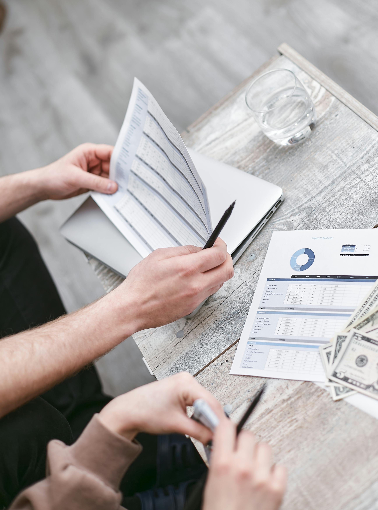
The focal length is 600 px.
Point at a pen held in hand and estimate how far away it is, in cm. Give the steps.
Location: (219, 226)
Edges: (204, 249), (235, 200)
Span in pixels = sqrt((235 - 204)^2 + (249 - 200)^2) = 58 px
True span: about 6.8 cm
Depth = focal length * true span / span in pixels = 600 * 6.8 / 58 = 70.3 cm
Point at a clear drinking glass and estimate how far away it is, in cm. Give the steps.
Location: (281, 106)
Edges: (262, 75), (301, 139)
Span in pixels = sqrt((301 - 262)^2 + (139 - 75)^2) = 75 px
True span: about 10.6 cm
Depth = focal length * true span / span in pixels = 600 * 10.6 / 75 = 84.8 cm
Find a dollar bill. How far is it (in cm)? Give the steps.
Location: (326, 363)
Edges: (323, 345), (340, 398)
Span in pixels = sqrt((340 - 323)^2 + (398 - 345)^2) = 56 px
True span: about 6.0 cm
Depth = focal length * true span / span in pixels = 600 * 6.0 / 56 = 64.3 cm
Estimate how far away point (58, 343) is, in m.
0.74
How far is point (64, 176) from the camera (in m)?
0.93
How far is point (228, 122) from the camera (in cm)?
92.8
